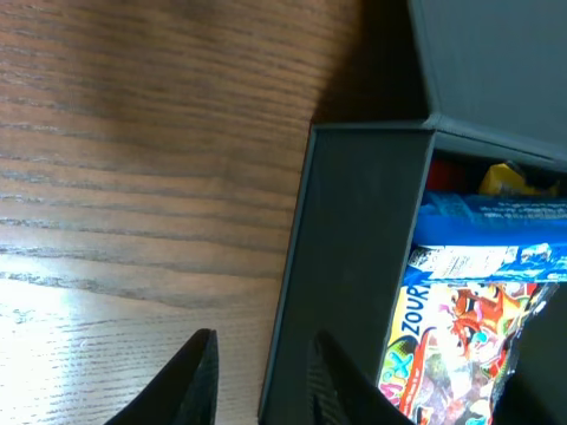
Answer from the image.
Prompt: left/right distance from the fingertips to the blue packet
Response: For the blue packet: 0.097 m to the right.

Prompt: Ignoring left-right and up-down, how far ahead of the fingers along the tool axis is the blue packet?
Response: Approximately 0.071 m.

